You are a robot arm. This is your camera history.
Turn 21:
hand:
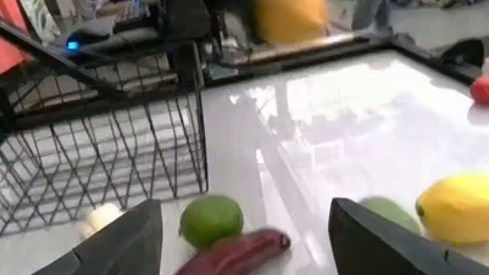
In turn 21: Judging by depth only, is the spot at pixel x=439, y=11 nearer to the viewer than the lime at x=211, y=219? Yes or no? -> no
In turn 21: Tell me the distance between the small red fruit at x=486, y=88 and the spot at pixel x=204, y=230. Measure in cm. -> 38.1 cm
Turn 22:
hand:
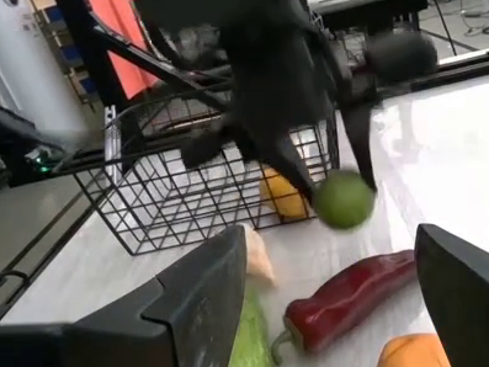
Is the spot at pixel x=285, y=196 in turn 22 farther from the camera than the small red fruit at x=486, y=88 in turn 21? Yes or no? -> no
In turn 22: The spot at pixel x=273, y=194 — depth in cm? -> 41.9 cm
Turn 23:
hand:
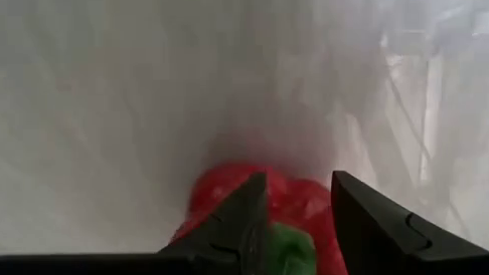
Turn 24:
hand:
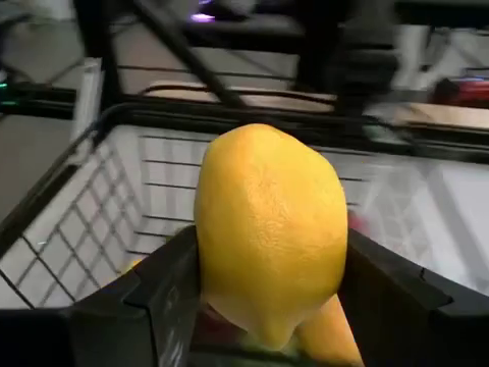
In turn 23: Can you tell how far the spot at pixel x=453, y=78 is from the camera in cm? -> 10.8 cm
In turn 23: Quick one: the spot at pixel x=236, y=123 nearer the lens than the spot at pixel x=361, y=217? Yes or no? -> no
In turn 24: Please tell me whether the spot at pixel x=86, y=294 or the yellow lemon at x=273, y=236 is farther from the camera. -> the spot at pixel x=86, y=294
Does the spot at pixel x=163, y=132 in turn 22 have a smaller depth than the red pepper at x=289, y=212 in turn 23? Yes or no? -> no
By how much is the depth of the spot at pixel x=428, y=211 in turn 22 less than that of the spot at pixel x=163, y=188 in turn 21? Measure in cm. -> 7.5 cm
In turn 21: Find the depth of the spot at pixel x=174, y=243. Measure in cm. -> 35.4 cm
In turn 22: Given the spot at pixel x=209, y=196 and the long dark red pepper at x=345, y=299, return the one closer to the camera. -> the long dark red pepper at x=345, y=299
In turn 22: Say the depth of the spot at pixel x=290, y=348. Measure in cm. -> 28.1 cm
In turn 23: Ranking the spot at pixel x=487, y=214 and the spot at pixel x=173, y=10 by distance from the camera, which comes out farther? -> the spot at pixel x=487, y=214
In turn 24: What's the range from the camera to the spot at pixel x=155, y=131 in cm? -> 50.4 cm
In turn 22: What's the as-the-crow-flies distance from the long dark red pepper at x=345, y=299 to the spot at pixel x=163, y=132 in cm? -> 61.6 cm
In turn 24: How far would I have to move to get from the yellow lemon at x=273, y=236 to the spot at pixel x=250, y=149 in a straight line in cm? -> 2.6 cm
